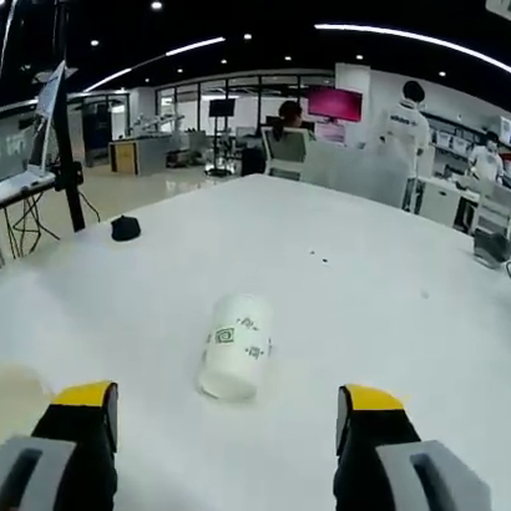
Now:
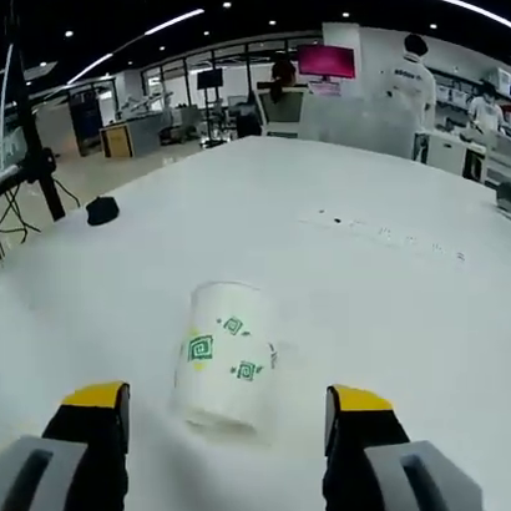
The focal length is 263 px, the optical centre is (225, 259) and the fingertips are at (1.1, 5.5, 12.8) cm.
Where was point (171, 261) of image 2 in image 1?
[189, 279]
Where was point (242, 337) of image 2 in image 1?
[252, 331]
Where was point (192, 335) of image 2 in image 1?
[218, 328]
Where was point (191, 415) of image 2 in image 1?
[210, 387]
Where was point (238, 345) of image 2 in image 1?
[250, 336]
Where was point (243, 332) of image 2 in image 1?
[253, 328]
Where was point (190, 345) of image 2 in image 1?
[216, 334]
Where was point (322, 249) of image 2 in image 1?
[318, 279]
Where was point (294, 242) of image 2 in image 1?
[294, 272]
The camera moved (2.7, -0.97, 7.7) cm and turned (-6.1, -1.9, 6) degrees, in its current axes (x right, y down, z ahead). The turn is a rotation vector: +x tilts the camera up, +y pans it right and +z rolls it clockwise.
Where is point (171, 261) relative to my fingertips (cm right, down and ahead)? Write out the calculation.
Match in image 1: (189, 279)
Lens distortion: small
Corrected for the turn = (189, 279) rotated by (6.1, 1.9, -6) degrees = (199, 254)
Shift in x = 199 - 171 = 28 px
Pixels from centre = 199 - 225 = -26 px
Depth = (focal length * move right - pixels from centre * move ahead) / shift = (263 * 2.7 - (-26) * 7.7) / 28 = (710.1 - (-200.2)) / 28 = 910.3 / 28 = 32.5 cm
Right of the camera = (x - centre x) * depth / focal length = (171 - 225) * 32.5 / 263 = -6.7 cm
Down from the camera = (y - centre y) * depth / focal length = (261 - 259) * 32.5 / 263 = 0.2 cm
From the fingertips = (right, down, depth) - fingertips = (-6.7, 0.2, 32.5) - (1.1, 5.5, 12.8) = (-7.8, -5.3, 19.7) cm
If I closed now, would that point be between the fingertips? no
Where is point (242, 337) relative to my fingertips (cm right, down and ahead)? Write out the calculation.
Match in image 1: (252, 331)
Lens distortion: small
Corrected for the turn = (252, 331) rotated by (6.1, 1.9, -6) degrees = (266, 298)
Shift in y = 298 - 337 = -39 px
Pixels from centre = 298 - 259 = 39 px
Depth = (focal length * move down - pixels from centre * move ahead) / shift = (263 * (-0.97) - 39 * 7.7) / (-39) = (-255.11 - 300.3) / (-39) = -555.41 / (-39) = 14.2 cm
Right of the camera = (x - centre x) * depth / focal length = (242 - 225) * 14.2 / 263 = 0.9 cm
Down from the camera = (y - centre y) * depth / focal length = (337 - 259) * 14.2 / 263 = 4.2 cm
From the fingertips = (right, down, depth) - fingertips = (0.9, 4.2, 14.2) - (1.1, 5.5, 12.8) = (-0.2, -1.3, 1.4) cm
If I closed now, would that point be between the fingertips? maybe
